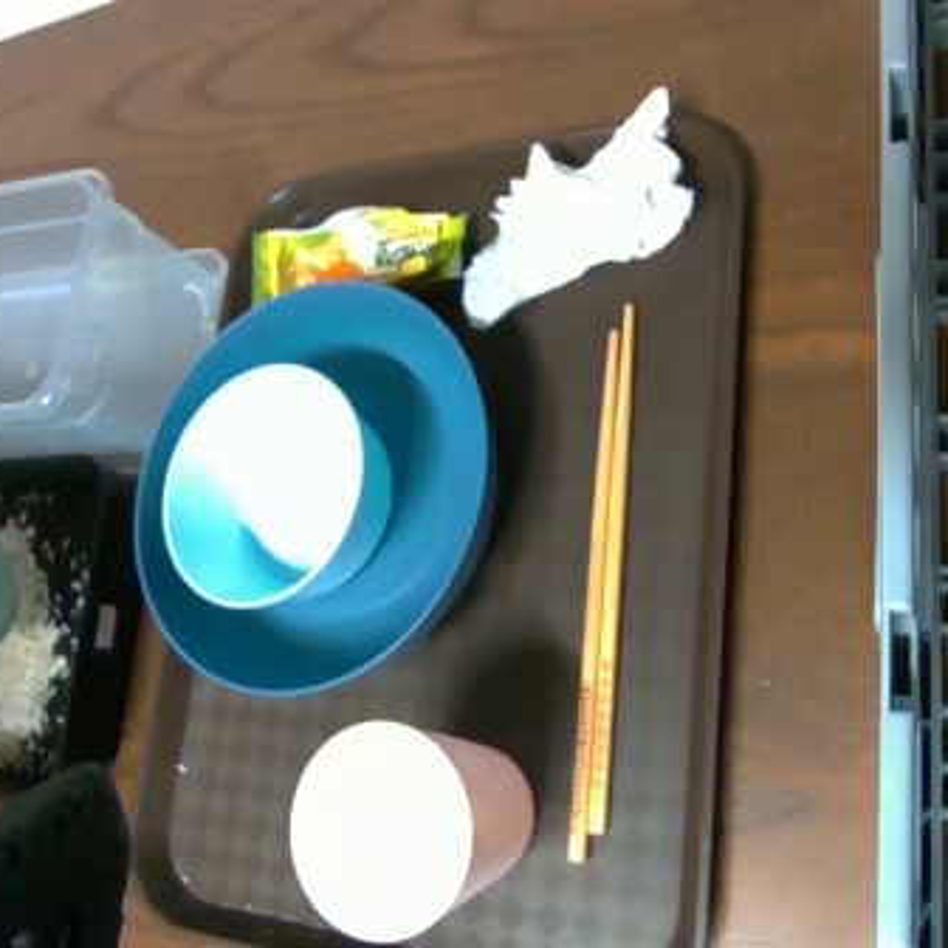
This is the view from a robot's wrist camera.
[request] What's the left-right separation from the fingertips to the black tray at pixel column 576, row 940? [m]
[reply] 0.006 m right
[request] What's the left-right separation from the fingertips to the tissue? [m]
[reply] 0.009 m right
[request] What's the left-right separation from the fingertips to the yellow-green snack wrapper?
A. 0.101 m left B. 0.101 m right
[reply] A. 0.101 m left
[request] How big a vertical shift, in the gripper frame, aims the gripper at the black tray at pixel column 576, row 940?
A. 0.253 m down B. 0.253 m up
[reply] A. 0.253 m down
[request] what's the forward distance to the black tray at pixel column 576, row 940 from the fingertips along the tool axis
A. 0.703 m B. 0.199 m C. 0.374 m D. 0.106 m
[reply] B. 0.199 m
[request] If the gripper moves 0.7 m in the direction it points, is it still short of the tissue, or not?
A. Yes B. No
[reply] B. No
